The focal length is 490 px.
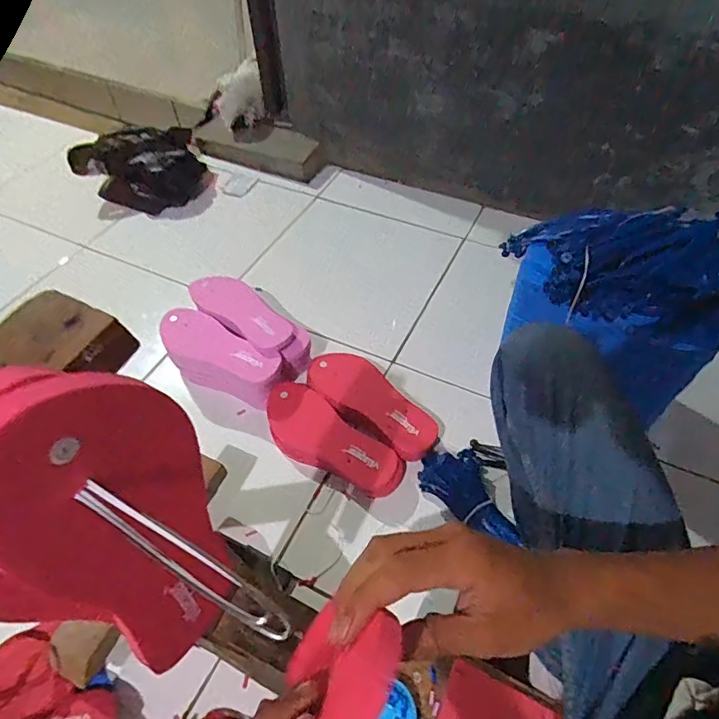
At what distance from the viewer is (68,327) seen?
0.241m

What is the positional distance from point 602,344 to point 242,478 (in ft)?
1.806

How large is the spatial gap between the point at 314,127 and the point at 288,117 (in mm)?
76

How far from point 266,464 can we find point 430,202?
730mm

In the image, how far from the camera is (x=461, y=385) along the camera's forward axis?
86.4 cm

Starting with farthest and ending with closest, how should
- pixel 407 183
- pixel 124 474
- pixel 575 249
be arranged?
pixel 407 183
pixel 575 249
pixel 124 474

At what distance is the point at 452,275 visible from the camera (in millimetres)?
805

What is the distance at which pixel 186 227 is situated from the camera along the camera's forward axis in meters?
1.215

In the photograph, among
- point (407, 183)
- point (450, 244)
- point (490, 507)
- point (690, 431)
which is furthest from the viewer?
point (407, 183)

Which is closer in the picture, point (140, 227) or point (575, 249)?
point (575, 249)

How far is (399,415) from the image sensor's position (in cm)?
76.9

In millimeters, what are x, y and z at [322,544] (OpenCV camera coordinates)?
(-52, 265, 718)

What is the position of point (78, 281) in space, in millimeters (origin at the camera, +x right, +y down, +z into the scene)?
(-604, -169, 1080)

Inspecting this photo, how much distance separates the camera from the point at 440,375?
2.870 feet

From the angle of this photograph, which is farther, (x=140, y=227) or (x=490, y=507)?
(x=140, y=227)

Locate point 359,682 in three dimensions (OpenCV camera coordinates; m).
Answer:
(0.000, 0.150, 0.234)

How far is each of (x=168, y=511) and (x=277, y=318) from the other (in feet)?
2.025

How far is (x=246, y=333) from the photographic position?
83.7cm

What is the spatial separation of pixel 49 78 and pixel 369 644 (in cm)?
208.7

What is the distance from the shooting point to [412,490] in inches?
29.20

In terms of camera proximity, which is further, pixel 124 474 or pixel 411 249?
pixel 411 249

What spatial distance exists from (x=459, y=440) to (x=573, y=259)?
38.9 cm

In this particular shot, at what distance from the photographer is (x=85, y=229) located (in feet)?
3.863
